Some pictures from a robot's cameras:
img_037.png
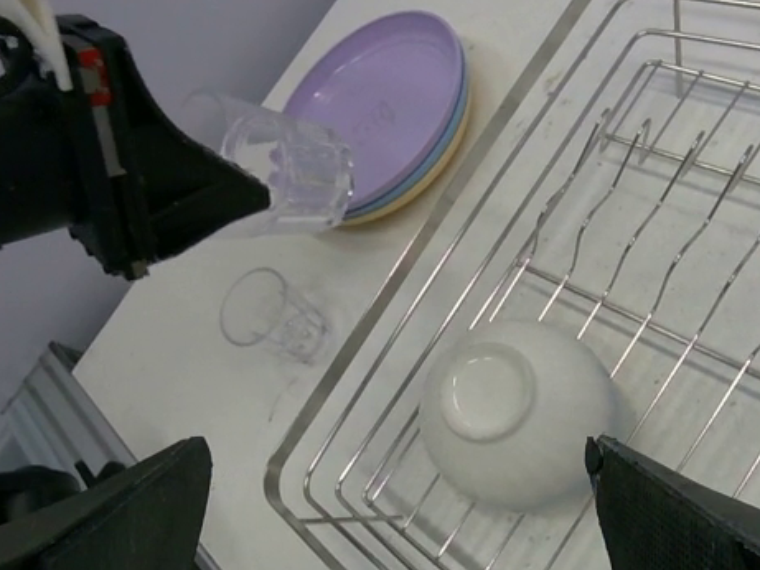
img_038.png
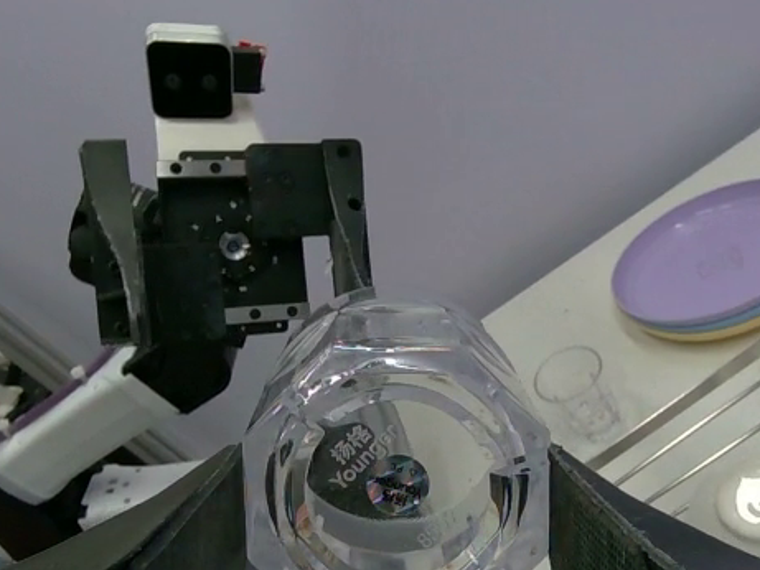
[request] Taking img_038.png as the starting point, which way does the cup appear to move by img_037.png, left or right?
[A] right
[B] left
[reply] [B]
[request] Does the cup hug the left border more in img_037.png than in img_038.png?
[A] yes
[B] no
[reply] [A]
